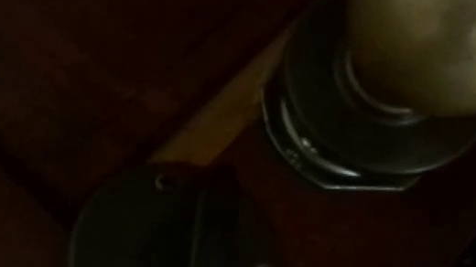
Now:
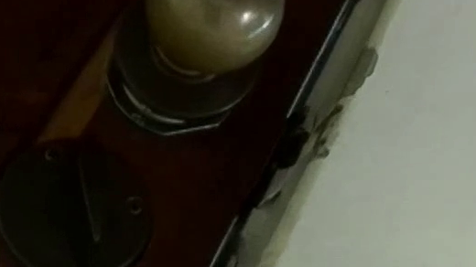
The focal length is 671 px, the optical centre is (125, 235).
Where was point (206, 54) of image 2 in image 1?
[431, 81]
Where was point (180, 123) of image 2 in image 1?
[352, 177]
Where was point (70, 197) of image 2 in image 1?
[179, 246]
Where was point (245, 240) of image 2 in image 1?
out of view
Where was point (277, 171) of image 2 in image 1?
out of view
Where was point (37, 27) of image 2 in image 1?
[182, 15]
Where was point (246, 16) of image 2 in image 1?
out of view
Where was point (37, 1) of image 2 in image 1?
out of view
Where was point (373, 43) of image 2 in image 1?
out of view
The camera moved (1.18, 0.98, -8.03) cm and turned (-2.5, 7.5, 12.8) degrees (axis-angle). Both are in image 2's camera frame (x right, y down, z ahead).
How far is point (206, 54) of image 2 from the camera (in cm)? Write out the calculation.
Same point in image 1: (431, 81)
Lens distortion: small
With the camera's turn undone = (431, 81) rotated by (2.5, -7.5, -12.8) degrees = (291, 5)
Shift in x = 291 - 206 = 85 px
Pixels from centre = 291 - 125 = 166 px
Depth = (focal length · move right - pixels from centre · move ahead) / shift = (671 · 1.18 - 166 · (-8.03)) / 85 = (791.78 - (-1332.98)) / 85 = 2124.76 / 85 = 25.0 cm
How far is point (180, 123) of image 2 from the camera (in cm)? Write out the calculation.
Same point in image 1: (352, 177)
Lens distortion: small
With the camera's turn undone = (352, 177) rotated by (2.5, -7.5, -12.8) degrees = (239, 112)
Shift in x = 239 - 180 = 59 px
Pixels from centre = 239 - 125 = 114 px
Depth = (focal length · move right - pixels from centre · move ahead) / shift = (671 · 1.18 - 114 · (-8.03)) / 59 = (791.78 - (-915.42)) / 59 = 1707.2 / 59 = 28.9 cm
